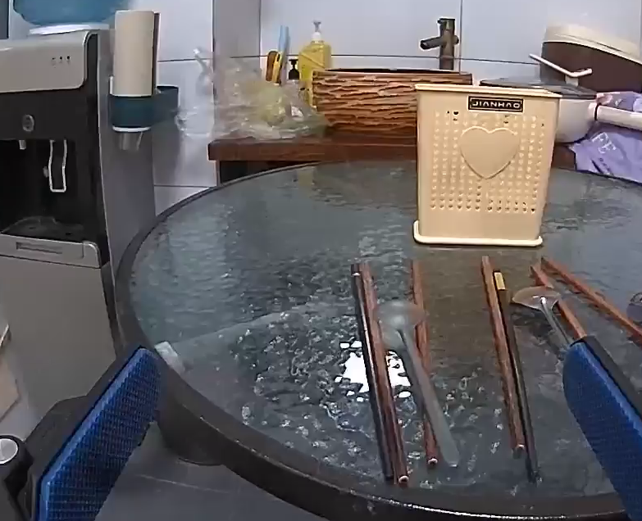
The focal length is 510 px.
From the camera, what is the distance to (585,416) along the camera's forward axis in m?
0.094

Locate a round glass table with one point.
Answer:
(240,273)

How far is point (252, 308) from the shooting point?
384mm

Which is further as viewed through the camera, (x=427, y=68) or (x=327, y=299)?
(x=427, y=68)

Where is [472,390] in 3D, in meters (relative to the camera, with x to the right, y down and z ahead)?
(0.088, 0.078, 0.281)

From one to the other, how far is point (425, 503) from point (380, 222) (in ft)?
1.298

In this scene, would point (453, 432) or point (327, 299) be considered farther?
point (327, 299)

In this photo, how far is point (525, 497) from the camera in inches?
7.90

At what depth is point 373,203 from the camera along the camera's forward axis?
63.7 cm

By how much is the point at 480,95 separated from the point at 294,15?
1.099m

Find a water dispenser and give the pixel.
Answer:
(47, 157)

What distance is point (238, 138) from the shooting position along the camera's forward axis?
1.069m

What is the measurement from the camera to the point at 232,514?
0.969m

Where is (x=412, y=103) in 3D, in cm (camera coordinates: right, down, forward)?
(18.8, -32.5, 99.8)

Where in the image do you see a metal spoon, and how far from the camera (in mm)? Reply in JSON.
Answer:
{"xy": [417, 369], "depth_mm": 298}

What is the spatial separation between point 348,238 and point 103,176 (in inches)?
24.86

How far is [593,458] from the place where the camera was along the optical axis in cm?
21.6

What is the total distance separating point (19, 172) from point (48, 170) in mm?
103

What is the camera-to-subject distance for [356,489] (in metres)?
0.215

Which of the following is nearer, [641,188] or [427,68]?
[641,188]

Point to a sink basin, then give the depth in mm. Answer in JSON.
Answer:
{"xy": [388, 98], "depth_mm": 1000}

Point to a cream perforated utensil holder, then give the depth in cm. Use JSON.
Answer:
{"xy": [481, 165], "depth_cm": 45.7}
